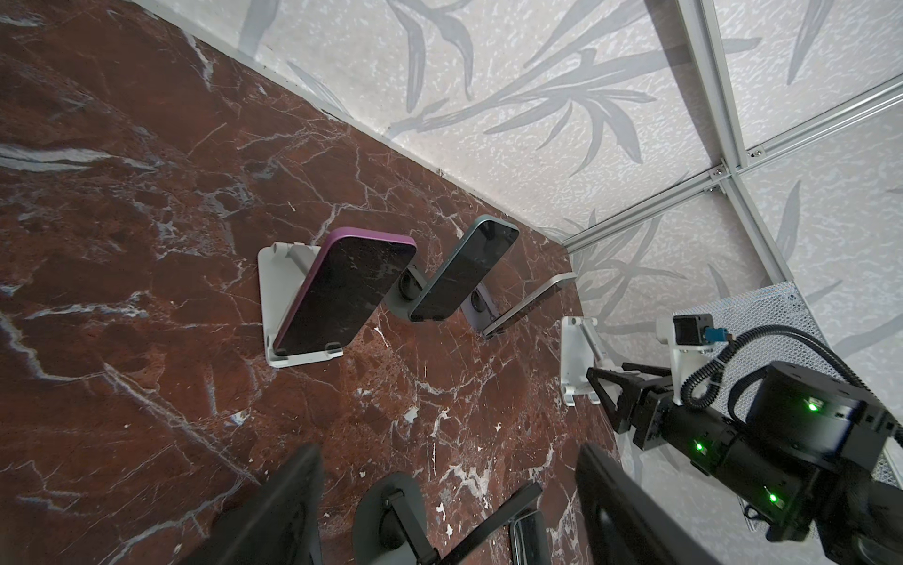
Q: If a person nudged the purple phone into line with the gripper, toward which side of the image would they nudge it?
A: right
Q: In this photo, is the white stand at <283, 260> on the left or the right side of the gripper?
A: left
